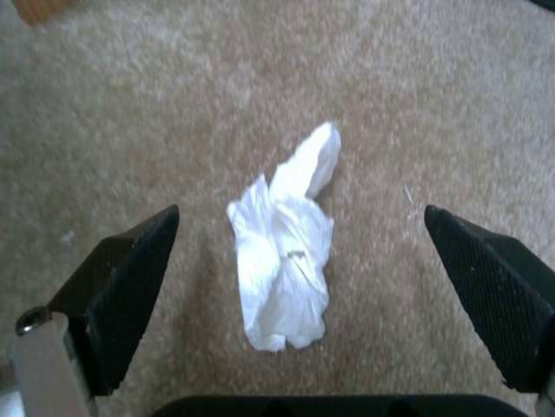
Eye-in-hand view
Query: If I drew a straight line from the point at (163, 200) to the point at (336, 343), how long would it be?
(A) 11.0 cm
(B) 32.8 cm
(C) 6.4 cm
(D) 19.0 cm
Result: (A) 11.0 cm
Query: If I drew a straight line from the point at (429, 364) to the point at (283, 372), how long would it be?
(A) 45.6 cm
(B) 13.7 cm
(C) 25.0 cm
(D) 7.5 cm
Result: (D) 7.5 cm
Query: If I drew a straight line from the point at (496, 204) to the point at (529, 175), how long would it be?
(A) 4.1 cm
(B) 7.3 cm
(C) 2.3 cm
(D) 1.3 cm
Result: (A) 4.1 cm
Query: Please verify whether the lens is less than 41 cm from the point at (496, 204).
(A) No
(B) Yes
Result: (B) Yes
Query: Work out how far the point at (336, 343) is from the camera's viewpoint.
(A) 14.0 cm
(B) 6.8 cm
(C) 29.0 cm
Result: (A) 14.0 cm
